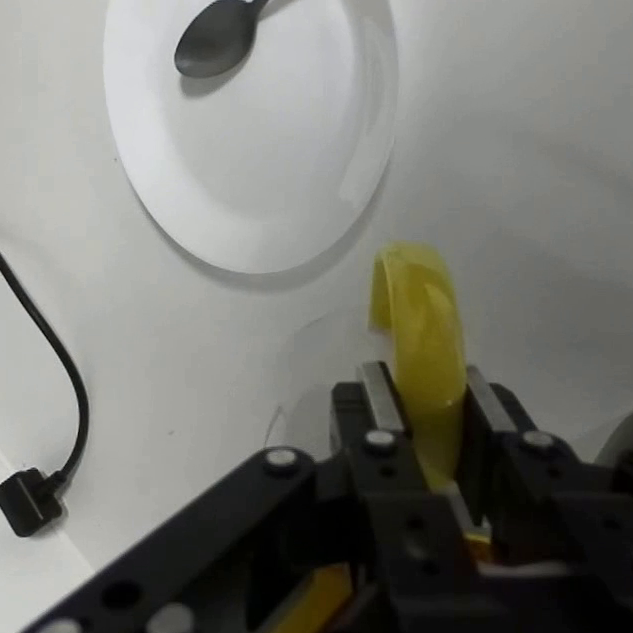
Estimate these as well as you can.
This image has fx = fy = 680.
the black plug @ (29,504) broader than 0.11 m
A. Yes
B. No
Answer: B.
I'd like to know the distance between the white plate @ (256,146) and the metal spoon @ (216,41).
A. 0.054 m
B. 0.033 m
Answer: A.
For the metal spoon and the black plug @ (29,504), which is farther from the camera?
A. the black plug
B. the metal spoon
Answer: A.
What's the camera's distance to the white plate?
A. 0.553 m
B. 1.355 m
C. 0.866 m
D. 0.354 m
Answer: D.
